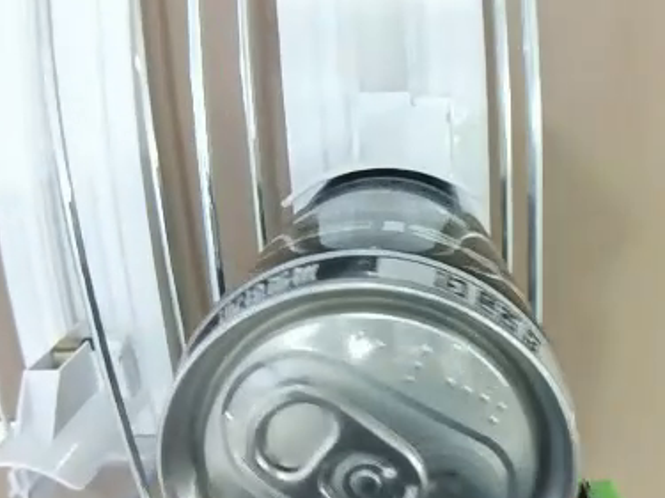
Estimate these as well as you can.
the depth at the point at (123,178)? A rough figure will do.
9 inches.
What's the distance to the small white plastic stops near (52,408) from the camera position? A rough figure will do.
8 inches.
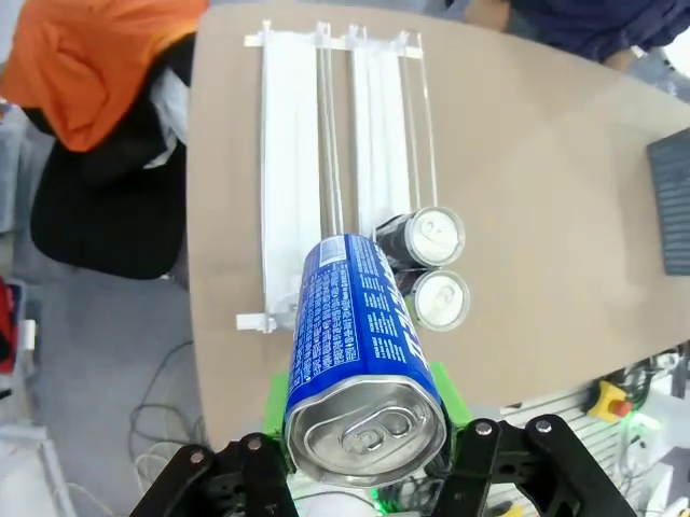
the depth at the rack near (292,162)? A rough figure will do.
18 inches.
What's the distance to the blue can near (356,324) from the camera position? A rough figure will do.
5 inches.
